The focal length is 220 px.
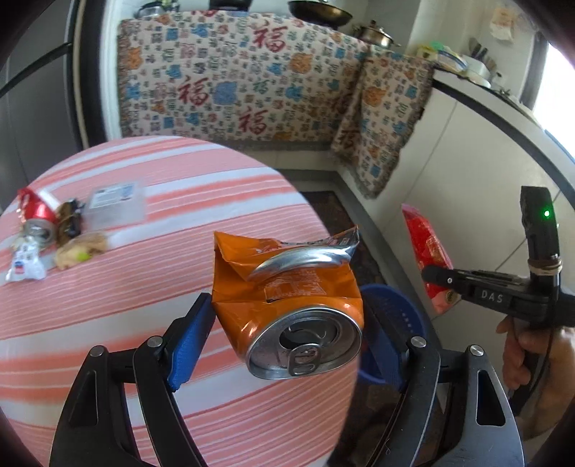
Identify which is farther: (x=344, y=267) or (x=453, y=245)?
(x=453, y=245)

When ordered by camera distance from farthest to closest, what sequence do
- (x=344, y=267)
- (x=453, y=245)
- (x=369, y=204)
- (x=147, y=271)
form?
(x=369, y=204)
(x=453, y=245)
(x=147, y=271)
(x=344, y=267)

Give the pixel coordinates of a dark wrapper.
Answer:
(68, 223)

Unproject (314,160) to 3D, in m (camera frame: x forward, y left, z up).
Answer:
(1.044, -0.146, 0.387)

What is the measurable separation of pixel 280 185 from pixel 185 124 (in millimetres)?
636

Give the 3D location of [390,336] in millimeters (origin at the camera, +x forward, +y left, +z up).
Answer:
(75, -42, -40)

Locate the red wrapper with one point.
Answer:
[428,252]

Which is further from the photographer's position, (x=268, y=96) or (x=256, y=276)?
(x=268, y=96)

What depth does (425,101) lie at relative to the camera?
1.762 feet

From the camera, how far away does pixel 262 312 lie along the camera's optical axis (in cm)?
8.7

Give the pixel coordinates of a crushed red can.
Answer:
[34, 212]

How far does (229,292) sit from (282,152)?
3.144ft

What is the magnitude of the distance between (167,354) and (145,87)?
87.4cm

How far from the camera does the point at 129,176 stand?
0.288 meters

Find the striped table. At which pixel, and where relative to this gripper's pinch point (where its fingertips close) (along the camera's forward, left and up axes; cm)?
(144,287), offset (5.5, 14.1, -1.5)

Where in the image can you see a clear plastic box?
(115, 205)

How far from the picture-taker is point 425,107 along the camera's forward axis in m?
0.549

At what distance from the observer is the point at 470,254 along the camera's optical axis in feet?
1.580

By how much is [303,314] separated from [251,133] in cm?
89.3

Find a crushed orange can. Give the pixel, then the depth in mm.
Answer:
(288, 295), 93 mm

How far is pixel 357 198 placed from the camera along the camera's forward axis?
1.011 meters

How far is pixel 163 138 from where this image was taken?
38.7 cm

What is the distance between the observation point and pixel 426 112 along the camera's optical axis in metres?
0.550
